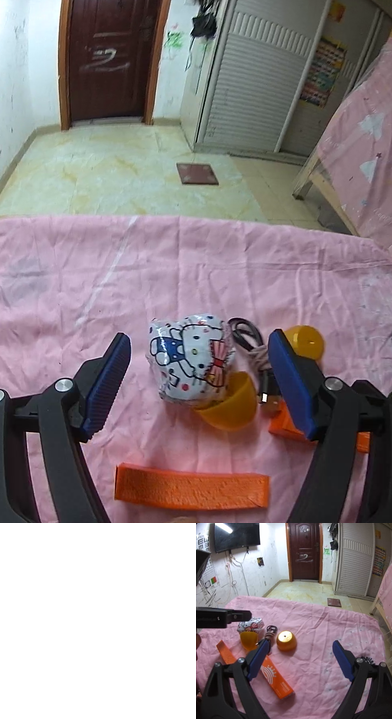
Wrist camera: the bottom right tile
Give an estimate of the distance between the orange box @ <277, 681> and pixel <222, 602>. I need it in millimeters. Around 1237 millimeters
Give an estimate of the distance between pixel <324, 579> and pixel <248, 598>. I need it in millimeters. Around 2376 millimeters
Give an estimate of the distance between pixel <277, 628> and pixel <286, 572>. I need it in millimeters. Around 2558 millimeters
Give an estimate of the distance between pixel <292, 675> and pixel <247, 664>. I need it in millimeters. Around 98 millimeters
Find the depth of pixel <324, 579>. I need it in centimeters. Around 223.1 centimeters
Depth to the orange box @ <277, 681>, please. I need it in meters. Around 0.114 meters
